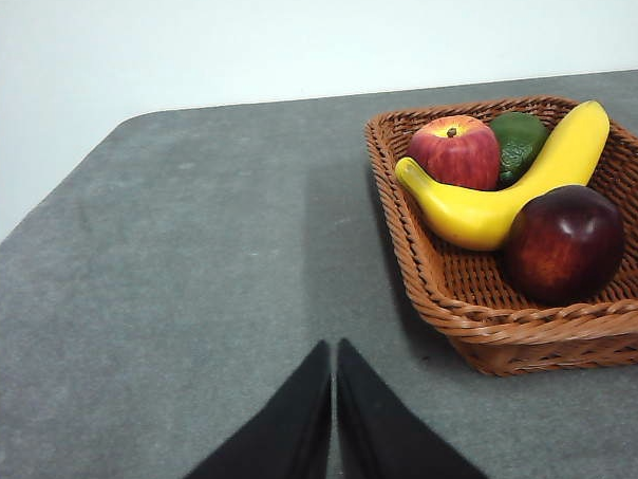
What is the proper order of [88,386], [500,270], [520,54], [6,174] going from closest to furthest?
[88,386] → [500,270] → [520,54] → [6,174]

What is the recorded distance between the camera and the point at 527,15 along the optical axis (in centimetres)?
66.0

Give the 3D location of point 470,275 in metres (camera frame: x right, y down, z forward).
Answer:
(0.101, 0.024, 0.315)

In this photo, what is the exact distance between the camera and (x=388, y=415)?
84mm

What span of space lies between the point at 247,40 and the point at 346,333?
0.51 meters

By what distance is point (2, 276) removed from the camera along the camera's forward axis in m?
0.38

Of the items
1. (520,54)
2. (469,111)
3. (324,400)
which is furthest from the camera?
(520,54)

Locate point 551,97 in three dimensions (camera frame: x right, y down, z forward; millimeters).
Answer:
(211, -128, 430)

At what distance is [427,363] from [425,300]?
6.5 centimetres

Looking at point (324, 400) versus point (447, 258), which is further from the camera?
point (447, 258)

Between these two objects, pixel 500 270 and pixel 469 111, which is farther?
pixel 469 111

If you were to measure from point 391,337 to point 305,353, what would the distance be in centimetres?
5.2

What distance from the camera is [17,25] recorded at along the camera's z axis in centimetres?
64.5

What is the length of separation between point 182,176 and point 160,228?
4.29 inches

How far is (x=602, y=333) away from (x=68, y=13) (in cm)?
71.3

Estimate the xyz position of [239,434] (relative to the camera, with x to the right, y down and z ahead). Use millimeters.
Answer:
(-13, 32, 81)

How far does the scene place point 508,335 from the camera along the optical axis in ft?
0.66

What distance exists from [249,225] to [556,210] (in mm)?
245

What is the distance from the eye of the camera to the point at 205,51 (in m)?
0.67

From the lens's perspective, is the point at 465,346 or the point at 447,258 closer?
the point at 465,346

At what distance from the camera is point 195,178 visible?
51.1 cm

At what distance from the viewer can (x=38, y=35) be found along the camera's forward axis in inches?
25.70

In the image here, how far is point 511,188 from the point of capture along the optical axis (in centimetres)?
31.8
